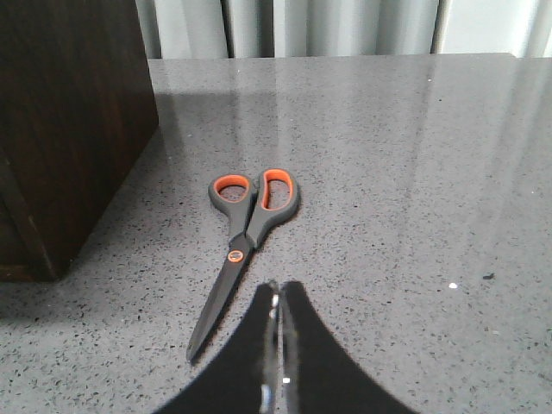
Operator: dist the surface at [417, 18] to the surface at [54, 147]?
Robot: I'd say 581 mm.
Operator: Range to the surface at [417, 18]?
Robot: 661 mm, roughly.
Operator: If you measured straight from the surface at [305, 341] to the surface at [318, 121] with a ruler, what would you get?
Robot: Looks like 433 mm.
Operator: Looking at this photo, what's the depth of the surface at [419, 327]?
Robot: 253 mm, roughly.
Operator: Compute the depth of the surface at [233, 255] in camera coordinates.
Robot: The camera is 294 mm from the surface at [233, 255].
Operator: How far back from the lens is the surface at [54, 147]?
Robot: Estimated at 276 mm.
